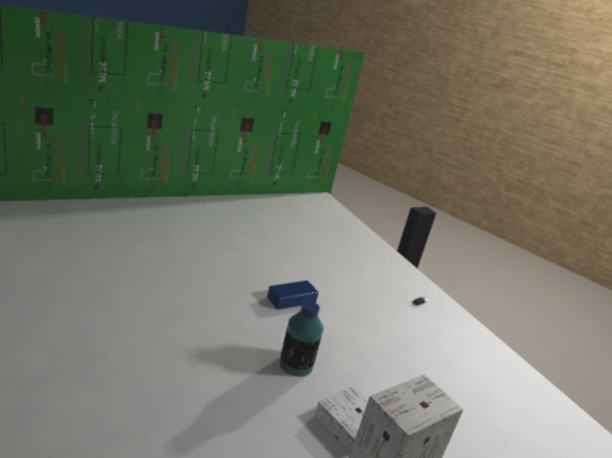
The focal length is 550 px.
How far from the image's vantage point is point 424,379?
0.74 metres

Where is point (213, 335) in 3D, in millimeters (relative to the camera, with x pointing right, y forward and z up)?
(-164, 972, -188)

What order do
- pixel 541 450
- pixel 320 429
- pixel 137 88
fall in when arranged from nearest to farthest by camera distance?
pixel 320 429 → pixel 541 450 → pixel 137 88

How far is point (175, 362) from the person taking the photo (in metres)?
0.89

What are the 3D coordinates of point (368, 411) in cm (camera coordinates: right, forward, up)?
(7.9, 69.3, -23.0)

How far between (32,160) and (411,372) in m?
0.93

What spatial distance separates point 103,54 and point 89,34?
1.94 inches

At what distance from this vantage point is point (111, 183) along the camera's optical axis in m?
1.34

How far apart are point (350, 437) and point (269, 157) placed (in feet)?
2.94

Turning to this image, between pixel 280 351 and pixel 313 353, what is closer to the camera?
pixel 313 353

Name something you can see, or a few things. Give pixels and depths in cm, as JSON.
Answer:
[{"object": "box", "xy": [343, 414], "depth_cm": 82.6}, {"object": "bottle", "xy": [301, 340], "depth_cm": 88.9}, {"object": "block", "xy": [292, 294], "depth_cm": 108.7}]

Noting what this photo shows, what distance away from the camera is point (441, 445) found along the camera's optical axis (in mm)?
718

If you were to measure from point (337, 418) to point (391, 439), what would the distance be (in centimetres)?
16.4

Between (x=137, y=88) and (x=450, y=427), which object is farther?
(x=137, y=88)

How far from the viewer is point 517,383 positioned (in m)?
1.03

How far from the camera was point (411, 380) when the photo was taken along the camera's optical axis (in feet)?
2.40

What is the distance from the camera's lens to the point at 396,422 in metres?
0.66

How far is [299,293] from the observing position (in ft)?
3.60
